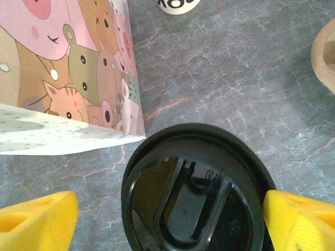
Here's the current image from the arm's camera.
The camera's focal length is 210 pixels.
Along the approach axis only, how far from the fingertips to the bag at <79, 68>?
5.9cm.
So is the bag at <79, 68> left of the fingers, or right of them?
Left.
